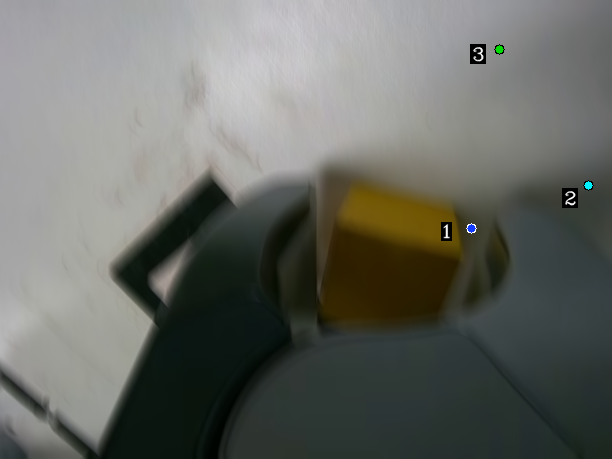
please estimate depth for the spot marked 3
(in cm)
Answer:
12 cm.
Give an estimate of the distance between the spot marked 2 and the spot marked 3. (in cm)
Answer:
6 cm.
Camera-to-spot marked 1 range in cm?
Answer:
14 cm.
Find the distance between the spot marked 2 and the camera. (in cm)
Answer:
13 cm.
